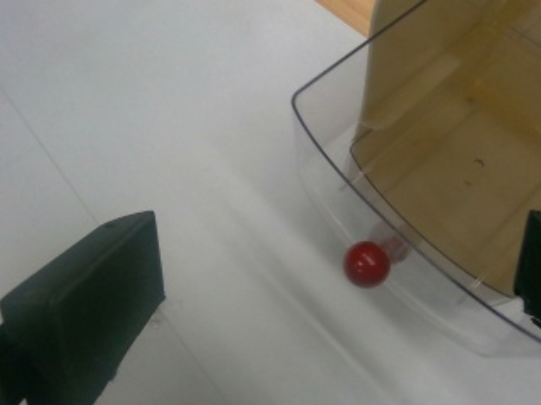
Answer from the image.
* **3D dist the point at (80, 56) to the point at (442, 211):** 37 cm.
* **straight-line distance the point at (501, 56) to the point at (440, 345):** 22 cm.
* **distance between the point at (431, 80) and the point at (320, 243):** 14 cm.
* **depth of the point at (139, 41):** 38 cm.
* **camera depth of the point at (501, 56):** 26 cm.
